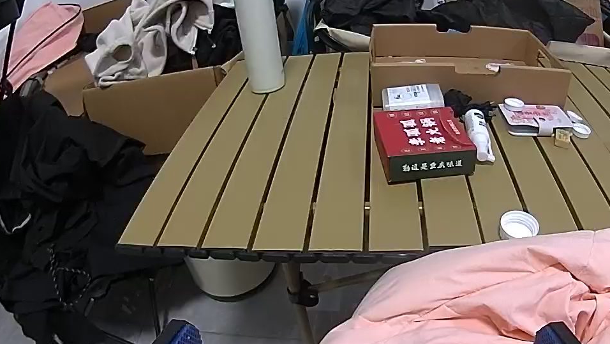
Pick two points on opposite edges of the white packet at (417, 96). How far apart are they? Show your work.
Physical span ≈ 8.4 cm
Edges: (382, 99), (443, 94)
Span in the image = √((443 − 382)² + (99 − 94)²) = 61 px
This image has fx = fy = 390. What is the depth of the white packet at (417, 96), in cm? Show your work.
Depth = focal length × physical span ÷ span in the image = 390 × 8.4 ÷ 61 = 53.7 cm
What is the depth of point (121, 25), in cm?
76.6
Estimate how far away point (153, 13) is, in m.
0.686
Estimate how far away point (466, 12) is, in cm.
94.2
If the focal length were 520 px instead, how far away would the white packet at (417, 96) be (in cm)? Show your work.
Depth = focal length × physical span ÷ span in the image = 520 × 8.4 ÷ 61 = 71.6 cm
